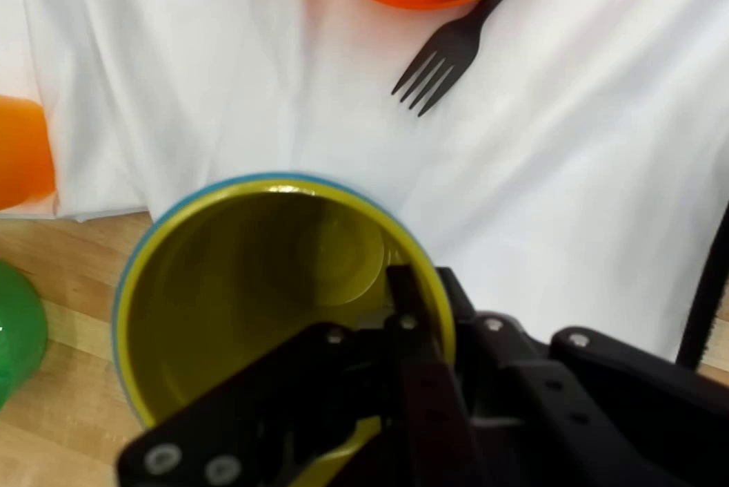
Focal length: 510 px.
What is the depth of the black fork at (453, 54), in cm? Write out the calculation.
Actual size ≈ 2.6 cm
Endpoints: (431, 36), (469, 66)
Size in the image = √((469 - 431)² + (66 - 36)²) = 48 px
Depth = focal length × actual size / size in the image = 510 × 2.6 / 48 = 27.6 cm
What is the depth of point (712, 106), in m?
0.254
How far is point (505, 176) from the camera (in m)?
0.277
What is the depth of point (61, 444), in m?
0.365
